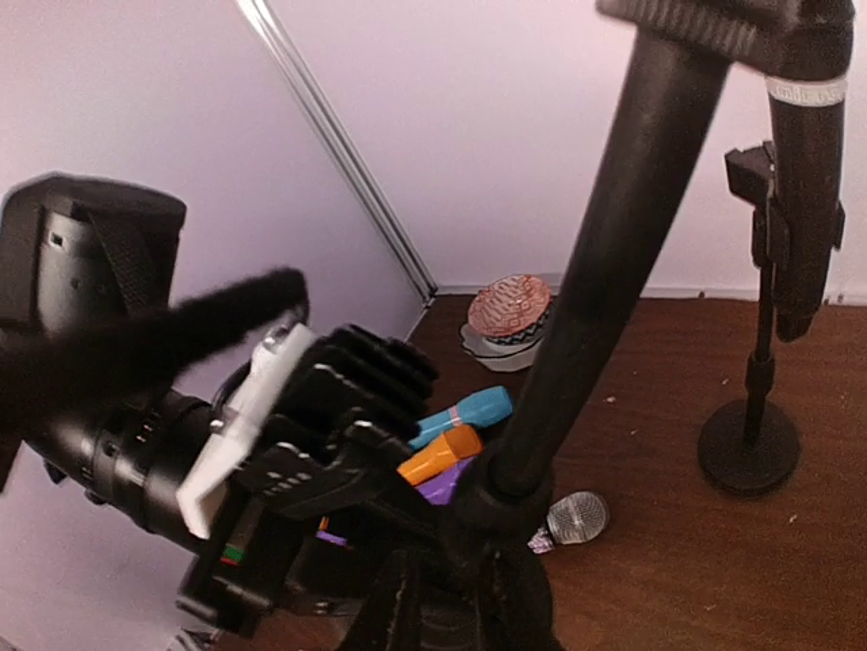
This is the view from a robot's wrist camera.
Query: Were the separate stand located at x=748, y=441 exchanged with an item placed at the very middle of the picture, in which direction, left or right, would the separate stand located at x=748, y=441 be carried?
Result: left
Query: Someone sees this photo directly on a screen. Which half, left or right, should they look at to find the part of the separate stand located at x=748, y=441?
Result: right
